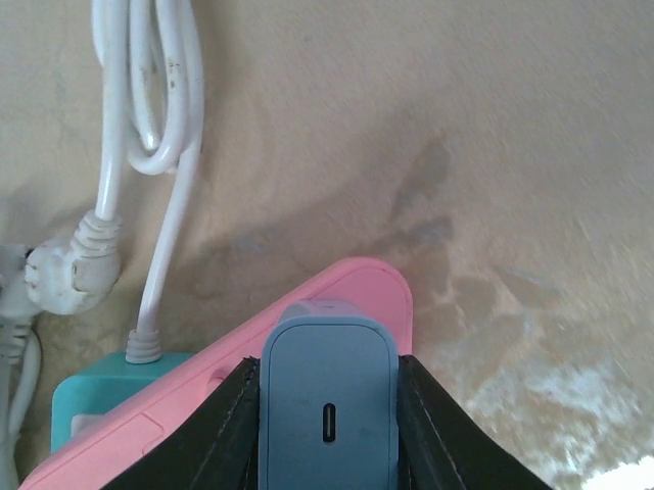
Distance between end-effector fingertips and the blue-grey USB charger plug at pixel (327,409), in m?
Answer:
0.016 m
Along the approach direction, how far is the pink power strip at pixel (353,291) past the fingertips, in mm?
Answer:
39 mm
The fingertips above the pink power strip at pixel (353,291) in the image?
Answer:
no
